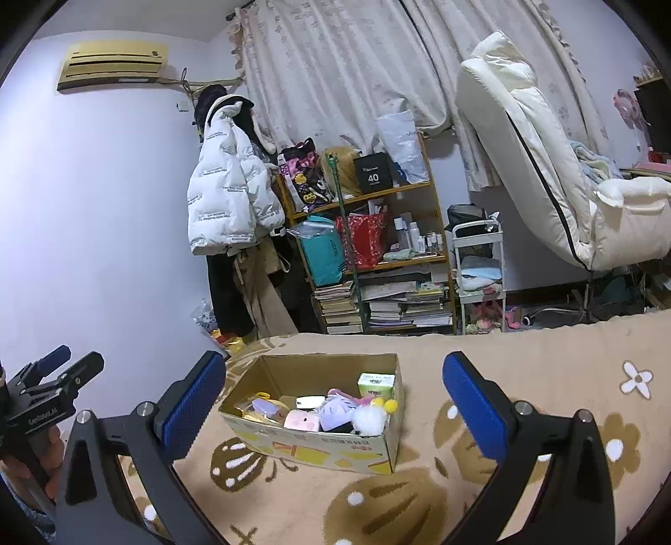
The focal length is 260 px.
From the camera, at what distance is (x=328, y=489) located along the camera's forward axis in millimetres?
268

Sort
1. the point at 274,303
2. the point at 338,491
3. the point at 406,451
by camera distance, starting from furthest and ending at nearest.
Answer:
the point at 274,303, the point at 406,451, the point at 338,491

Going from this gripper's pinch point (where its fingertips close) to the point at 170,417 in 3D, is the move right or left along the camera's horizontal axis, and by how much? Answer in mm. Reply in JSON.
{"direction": "left", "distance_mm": 53}

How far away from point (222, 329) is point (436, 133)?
1.442m

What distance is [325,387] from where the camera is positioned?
0.422 meters

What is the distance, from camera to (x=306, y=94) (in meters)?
1.159

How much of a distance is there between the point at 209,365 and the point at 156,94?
74.45 inches

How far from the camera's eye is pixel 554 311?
3.033 ft

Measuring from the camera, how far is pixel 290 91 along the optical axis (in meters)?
1.164

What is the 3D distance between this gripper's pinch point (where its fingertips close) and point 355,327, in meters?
1.188

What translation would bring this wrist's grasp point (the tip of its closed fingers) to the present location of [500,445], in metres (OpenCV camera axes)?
(0.049, 0.014, -0.076)

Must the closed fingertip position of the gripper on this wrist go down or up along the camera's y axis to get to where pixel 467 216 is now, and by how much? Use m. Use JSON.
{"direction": "up", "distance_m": 0.261}

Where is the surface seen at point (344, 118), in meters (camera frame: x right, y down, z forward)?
(0.055, -0.830, 1.154)

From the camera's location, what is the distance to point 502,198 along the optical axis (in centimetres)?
106.3

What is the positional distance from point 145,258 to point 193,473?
1158 mm

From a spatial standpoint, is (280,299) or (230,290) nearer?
(230,290)

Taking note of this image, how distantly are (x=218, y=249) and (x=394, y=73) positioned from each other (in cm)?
116.2

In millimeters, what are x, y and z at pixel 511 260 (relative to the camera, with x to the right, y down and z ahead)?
(959, -98, 1160)

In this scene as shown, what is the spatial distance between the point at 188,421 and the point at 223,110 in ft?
4.592

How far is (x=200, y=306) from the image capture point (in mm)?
1328

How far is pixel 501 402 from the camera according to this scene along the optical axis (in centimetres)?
6.5

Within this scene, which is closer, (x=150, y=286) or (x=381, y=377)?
(x=381, y=377)

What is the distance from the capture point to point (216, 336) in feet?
4.149

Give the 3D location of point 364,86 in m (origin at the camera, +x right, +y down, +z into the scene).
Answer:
(0.147, -0.945, 1.013)

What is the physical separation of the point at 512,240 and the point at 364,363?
120.6 centimetres

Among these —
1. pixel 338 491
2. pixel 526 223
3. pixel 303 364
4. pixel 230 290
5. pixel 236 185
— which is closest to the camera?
pixel 338 491

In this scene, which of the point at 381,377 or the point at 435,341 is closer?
the point at 381,377
